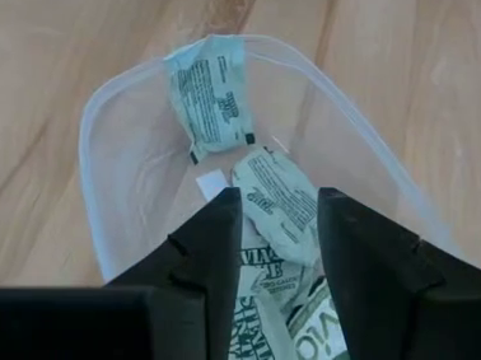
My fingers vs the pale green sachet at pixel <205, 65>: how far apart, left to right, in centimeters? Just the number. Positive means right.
-2.3
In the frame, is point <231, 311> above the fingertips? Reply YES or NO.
NO
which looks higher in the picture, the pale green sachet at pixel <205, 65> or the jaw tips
the pale green sachet at pixel <205, 65>
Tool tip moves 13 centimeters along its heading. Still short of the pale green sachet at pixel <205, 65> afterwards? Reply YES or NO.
NO
